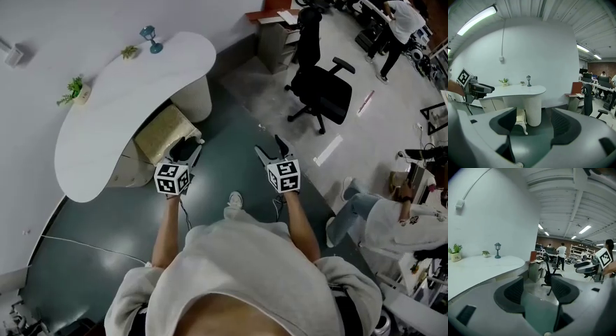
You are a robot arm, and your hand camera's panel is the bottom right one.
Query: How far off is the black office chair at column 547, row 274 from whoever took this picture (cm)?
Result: 119 cm
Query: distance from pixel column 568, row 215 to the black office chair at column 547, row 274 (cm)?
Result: 264 cm
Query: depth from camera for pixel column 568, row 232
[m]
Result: 3.30 m
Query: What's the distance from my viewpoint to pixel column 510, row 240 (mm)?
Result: 931 mm
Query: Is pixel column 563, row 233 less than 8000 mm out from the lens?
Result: Yes
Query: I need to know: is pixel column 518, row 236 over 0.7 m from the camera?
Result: Yes
